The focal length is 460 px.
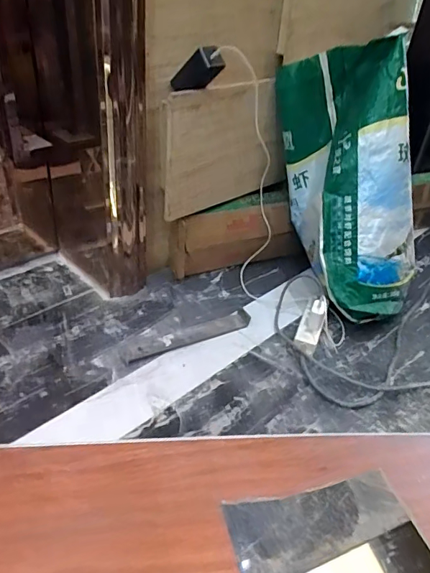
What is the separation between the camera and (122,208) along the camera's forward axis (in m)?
1.30

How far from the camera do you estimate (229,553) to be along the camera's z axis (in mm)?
352

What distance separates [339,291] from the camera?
1.11 m

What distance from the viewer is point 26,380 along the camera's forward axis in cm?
92.4

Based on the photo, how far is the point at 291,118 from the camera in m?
1.11

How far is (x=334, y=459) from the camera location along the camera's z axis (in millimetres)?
456

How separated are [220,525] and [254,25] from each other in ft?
3.42

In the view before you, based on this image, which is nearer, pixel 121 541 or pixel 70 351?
pixel 121 541

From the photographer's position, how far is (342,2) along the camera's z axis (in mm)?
1096

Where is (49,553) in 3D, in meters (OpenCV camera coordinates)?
(-0.114, 0.183, 0.314)

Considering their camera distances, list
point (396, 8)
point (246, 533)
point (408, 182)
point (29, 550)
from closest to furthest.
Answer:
point (29, 550) < point (246, 533) < point (408, 182) < point (396, 8)

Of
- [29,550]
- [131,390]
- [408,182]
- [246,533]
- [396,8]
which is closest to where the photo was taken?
[29,550]

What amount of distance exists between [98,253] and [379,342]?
2.640ft

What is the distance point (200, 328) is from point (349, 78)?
0.66 metres

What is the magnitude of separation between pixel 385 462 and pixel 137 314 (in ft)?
2.44

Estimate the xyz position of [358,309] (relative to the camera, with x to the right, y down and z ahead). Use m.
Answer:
(0.347, 0.057, 1.109)

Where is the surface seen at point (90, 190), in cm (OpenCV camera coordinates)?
(-40.3, -31.2, 148.9)

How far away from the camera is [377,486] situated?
789 mm

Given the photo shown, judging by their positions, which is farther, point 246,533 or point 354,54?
point 354,54

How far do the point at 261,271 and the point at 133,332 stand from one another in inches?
16.49

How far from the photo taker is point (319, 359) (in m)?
1.04

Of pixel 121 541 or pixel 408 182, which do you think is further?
pixel 408 182

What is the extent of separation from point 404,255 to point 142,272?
2.201 feet
